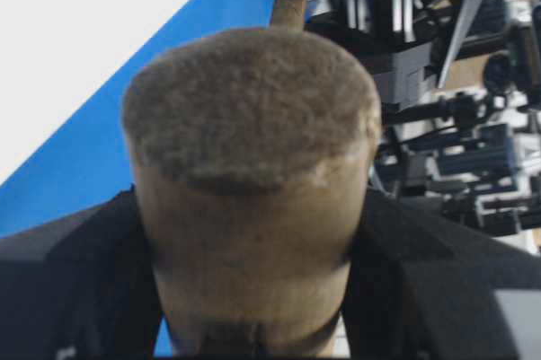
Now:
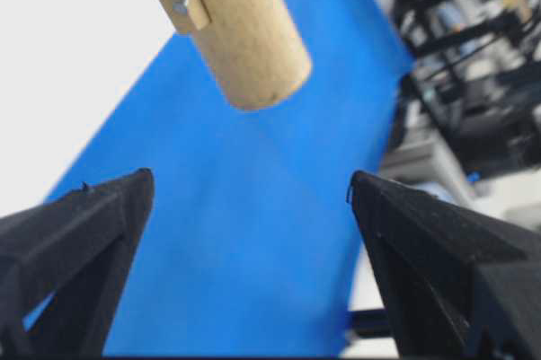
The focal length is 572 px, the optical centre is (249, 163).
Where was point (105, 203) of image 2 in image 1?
on the gripper
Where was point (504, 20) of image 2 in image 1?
[457, 106]
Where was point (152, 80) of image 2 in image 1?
[60, 152]
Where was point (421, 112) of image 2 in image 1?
hidden
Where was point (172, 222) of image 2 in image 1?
hidden
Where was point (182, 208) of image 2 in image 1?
hidden
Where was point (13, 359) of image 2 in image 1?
on the gripper
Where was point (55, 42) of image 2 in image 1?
out of view
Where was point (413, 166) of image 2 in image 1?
hidden
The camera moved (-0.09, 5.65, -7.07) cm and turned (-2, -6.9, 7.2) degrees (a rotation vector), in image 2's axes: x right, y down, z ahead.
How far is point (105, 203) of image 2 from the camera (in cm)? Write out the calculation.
Same point in image 1: it moves with the camera, so can't triangulate
Depth ≈ 13.0 cm
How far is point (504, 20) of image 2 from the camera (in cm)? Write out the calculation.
Same point in image 1: (457, 106)
Lens distortion: small
With the camera's turn undone = (457, 106) rotated by (2, 6.9, -7.2) degrees = (529, 51)
Shift in y = 51 - 20 = 31 px
Pixels from centre = 51 - 163 = -112 px
Depth = (focal length · move down - pixels from centre · move ahead) / shift = (572 · 5.65 - (-112) · (-7.07)) / 31 = (3231.8 - 791.84) / 31 = 2439.96 / 31 = 78.7 cm
